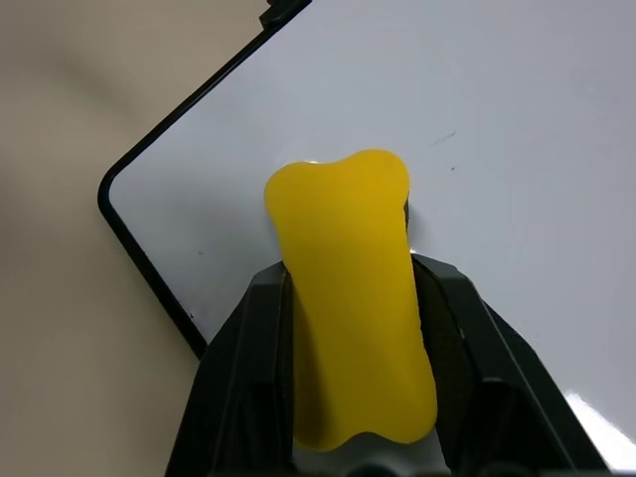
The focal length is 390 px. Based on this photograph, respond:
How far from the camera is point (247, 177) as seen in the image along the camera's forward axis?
115 millimetres

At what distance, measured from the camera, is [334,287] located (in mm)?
86

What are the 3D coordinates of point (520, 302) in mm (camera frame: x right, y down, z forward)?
(50, 16, 95)

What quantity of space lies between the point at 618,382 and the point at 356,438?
59 millimetres

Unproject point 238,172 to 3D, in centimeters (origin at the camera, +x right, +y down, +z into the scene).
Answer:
(-2.2, -1.9, 11.6)

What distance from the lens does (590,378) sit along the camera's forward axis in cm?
8.6

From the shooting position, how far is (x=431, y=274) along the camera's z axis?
8.3cm

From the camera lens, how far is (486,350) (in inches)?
2.49

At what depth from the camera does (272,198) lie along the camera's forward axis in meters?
0.096

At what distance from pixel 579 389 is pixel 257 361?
73 millimetres

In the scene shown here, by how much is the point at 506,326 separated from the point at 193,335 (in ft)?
0.243

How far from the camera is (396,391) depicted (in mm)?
80

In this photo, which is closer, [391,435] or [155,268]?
[391,435]

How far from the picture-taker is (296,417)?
0.083 meters

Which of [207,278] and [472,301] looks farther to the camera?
[207,278]

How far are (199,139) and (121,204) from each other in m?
0.031

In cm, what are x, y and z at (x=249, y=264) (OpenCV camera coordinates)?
(-1.7, 0.7, 10.6)

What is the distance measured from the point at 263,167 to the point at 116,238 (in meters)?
0.049

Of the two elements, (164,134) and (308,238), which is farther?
(164,134)

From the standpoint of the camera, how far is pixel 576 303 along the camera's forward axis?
0.092 metres

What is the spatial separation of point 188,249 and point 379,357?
0.198 ft
